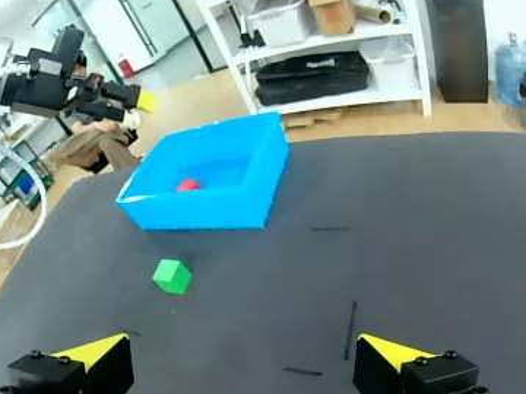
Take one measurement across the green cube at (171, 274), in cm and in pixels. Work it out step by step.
Actual size ~ 4.3 cm
Edge pixels: (159, 265), (186, 287)
Size in the image = sqrt((186 - 159)**2 + (287 - 265)**2) = 35 px
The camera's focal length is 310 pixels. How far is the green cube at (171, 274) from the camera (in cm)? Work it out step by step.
Distance = focal length * actual size / size in the image = 310 * 4.3 / 35 = 38.1 cm
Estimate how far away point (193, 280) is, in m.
0.374
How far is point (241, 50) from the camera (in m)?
1.666
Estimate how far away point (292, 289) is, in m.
0.314
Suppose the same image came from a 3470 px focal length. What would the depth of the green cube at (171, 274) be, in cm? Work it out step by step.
Distance = focal length * actual size / size in the image = 3470 * 4.3 / 35 = 426.3 cm
